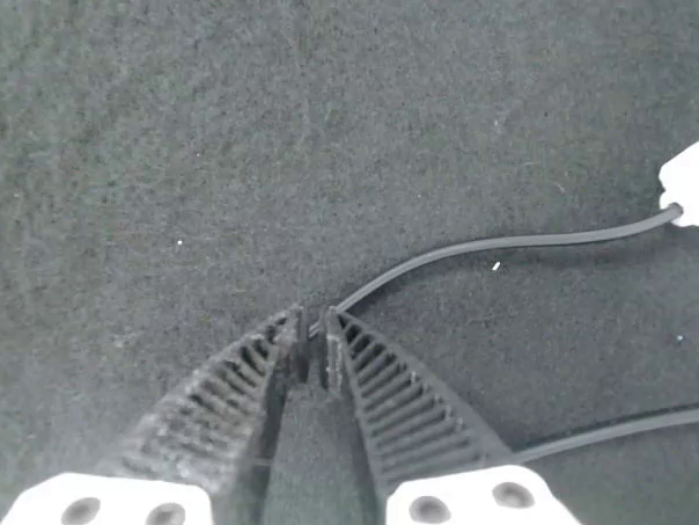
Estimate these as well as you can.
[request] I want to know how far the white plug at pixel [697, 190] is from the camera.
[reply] Somewhere near 14.7 cm.
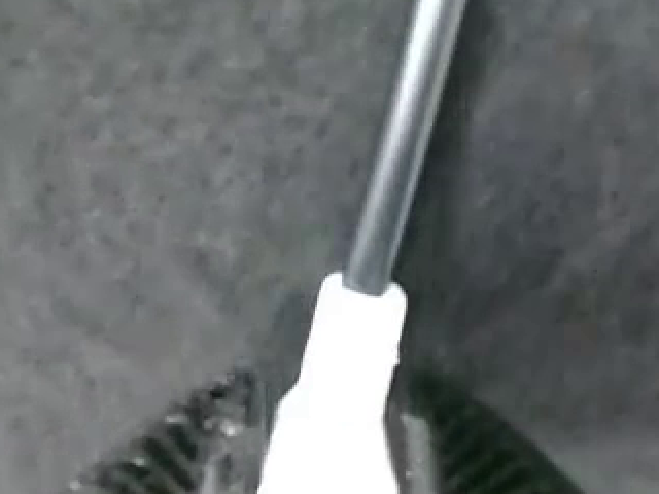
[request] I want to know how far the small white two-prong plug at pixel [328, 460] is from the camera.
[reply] Somewhere near 12.2 cm.
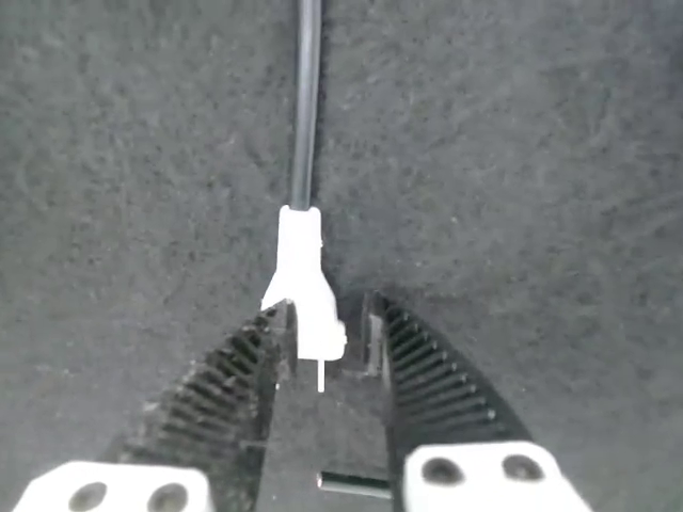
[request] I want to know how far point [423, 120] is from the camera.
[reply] Somewhere near 11.1 cm.
